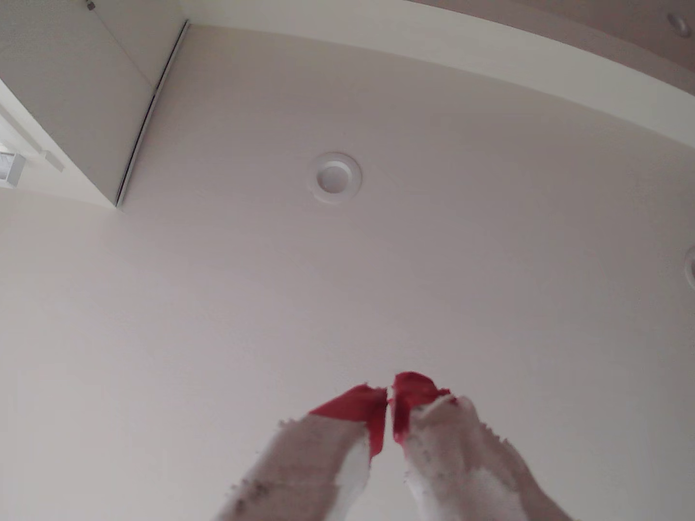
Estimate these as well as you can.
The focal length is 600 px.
Depth reading at the point at (x=393, y=182) in metres? Use a full sentence.
The photo places the point at (x=393, y=182) at a depth of 1.43 m.
Does the point at (x=125, y=400) sit beyond the 2.8 m mark from the camera? Yes or no?
No.
I need the actual distance from the point at (x=620, y=196) to the point at (x=254, y=119), not the on-screen one. Give it in metres. Use a full sentence.
distance from the point at (x=620, y=196) to the point at (x=254, y=119) is roughly 0.98 m
Please estimate how far the point at (x=125, y=400) lies from the point at (x=393, y=182). Give it in metres. Use a full sentence.
The distance of the point at (x=125, y=400) from the point at (x=393, y=182) is about 0.84 m.
